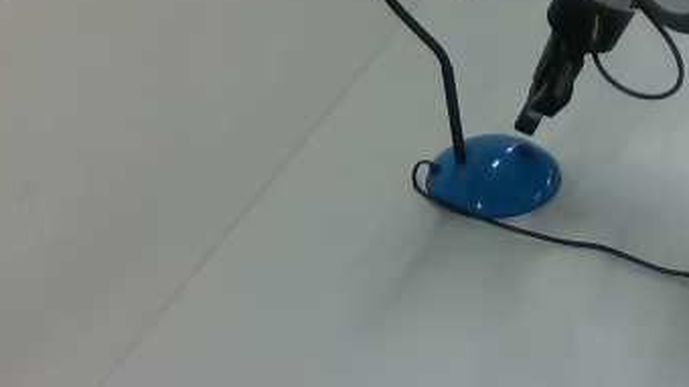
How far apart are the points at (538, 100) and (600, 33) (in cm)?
9.0
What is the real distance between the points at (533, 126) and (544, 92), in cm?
8.5
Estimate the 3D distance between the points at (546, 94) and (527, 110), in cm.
7.8
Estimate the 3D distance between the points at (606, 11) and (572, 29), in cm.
3.6
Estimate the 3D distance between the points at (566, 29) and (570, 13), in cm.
1.6
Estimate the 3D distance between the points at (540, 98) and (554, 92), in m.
0.021
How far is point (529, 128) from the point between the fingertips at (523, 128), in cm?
1.9
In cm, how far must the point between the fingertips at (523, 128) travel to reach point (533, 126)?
2.2
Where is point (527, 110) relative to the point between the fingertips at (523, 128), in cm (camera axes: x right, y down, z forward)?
0.2, -1.6, -2.3
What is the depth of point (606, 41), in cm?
115.4
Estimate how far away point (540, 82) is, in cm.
120.8
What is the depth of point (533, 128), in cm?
124.5
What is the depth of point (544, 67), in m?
1.196
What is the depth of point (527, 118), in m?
1.239
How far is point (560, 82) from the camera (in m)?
1.164
